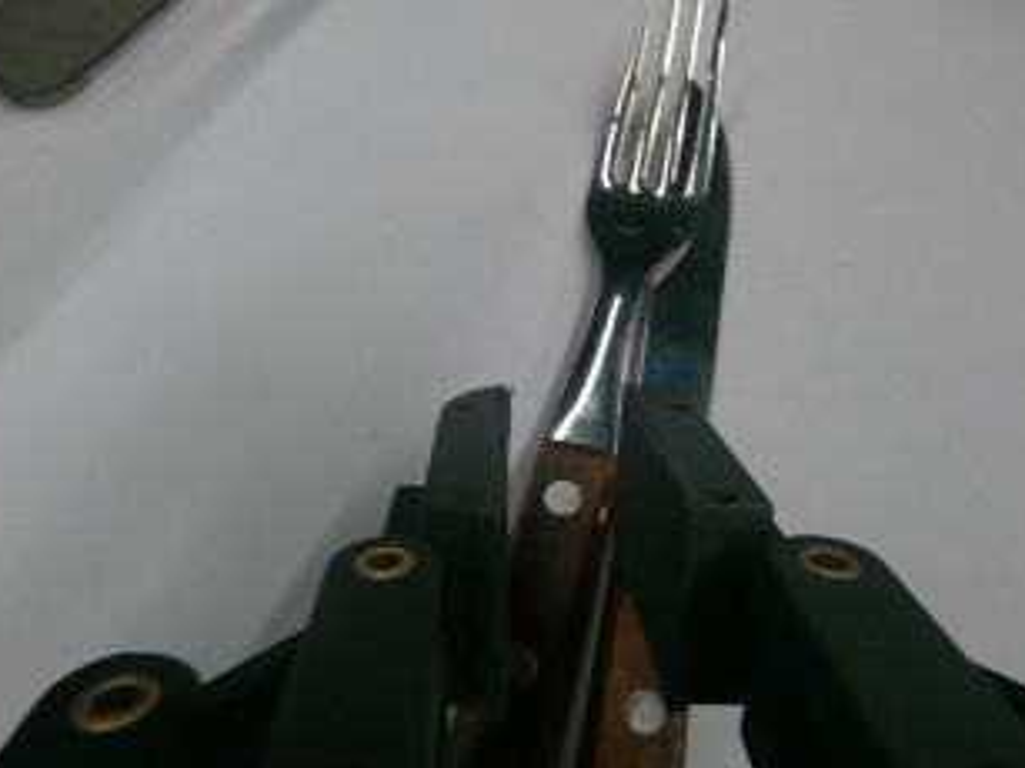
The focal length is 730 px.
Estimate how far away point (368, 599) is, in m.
0.06
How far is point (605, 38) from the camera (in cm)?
17.9
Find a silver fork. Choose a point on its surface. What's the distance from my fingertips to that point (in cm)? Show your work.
Where the fingertips would meet: pixel (559, 448), depth ≈ 11.4 cm
Silver fork: pixel (646, 195), depth ≈ 15.5 cm
Ahead = object depth − fingertip depth = 15.5 − 11.4 = 4.1 cm
Right of the fingertips ≈ 2.2 cm
Down from the fingertips ≈ -5.1 cm
Straight-line distance = √(ahead² + right² + down²) = √(4.1² + 2.2² + (-5.1)²) = 6.9 cm
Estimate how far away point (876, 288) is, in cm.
15.0
